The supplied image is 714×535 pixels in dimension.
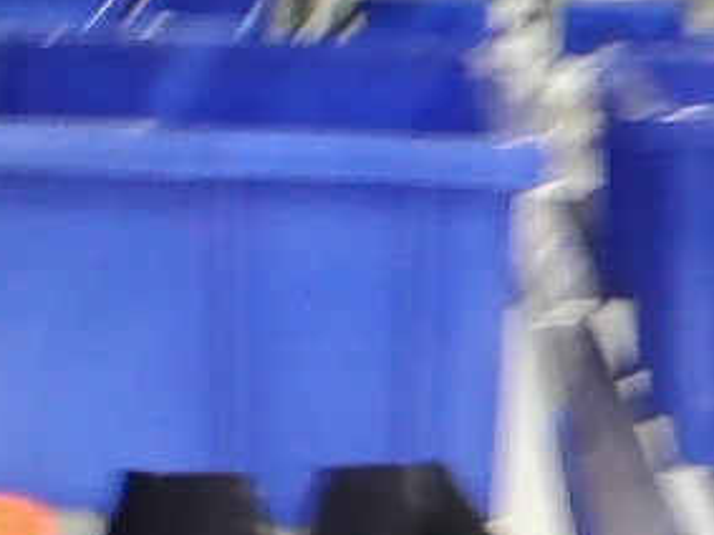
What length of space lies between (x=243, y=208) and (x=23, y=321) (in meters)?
0.103

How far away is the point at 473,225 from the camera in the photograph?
47.3 cm

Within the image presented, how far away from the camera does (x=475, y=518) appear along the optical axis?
106mm

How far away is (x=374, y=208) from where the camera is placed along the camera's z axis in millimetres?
469

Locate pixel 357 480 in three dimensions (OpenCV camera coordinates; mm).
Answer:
(0, 19, 111)

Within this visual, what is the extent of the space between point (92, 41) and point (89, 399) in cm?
48.1

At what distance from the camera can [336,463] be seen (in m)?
0.494

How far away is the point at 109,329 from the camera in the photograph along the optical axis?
0.491 meters

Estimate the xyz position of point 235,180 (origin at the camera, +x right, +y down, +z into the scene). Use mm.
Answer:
(-45, -32, 461)

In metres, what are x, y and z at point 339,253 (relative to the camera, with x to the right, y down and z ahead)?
(-0.007, -0.005, 0.476)

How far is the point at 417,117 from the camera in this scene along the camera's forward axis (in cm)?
88.3

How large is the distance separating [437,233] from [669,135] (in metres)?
0.132

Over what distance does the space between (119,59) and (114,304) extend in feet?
1.548

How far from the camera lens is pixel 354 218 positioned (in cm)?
47.1

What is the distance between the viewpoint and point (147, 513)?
104 mm

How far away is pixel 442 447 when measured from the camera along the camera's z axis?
50.1 centimetres
